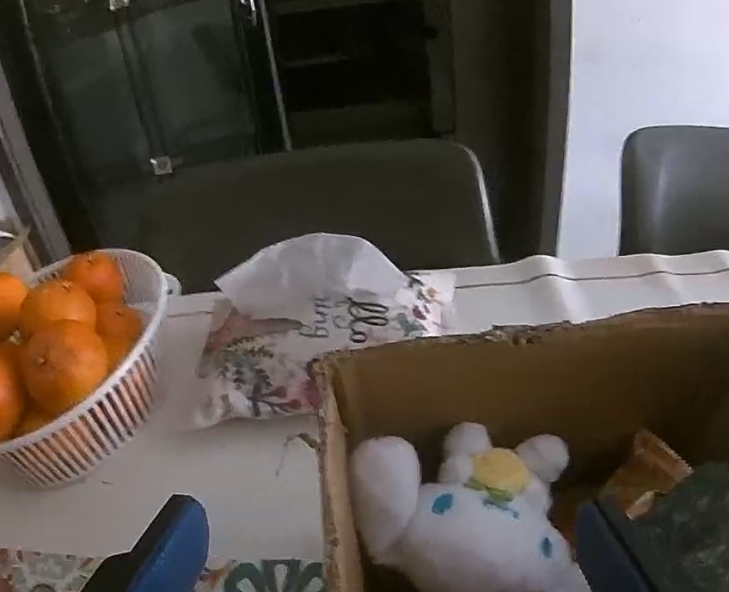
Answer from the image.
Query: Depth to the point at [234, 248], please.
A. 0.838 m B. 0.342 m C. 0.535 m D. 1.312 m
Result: C
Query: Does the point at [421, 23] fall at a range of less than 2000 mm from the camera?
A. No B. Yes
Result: B
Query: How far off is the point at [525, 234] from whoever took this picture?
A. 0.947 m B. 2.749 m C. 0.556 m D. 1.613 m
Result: D
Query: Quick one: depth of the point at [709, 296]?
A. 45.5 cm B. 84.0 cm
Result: A
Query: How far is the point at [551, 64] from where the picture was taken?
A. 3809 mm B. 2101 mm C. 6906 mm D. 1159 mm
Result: D
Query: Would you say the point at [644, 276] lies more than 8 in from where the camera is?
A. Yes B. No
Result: A
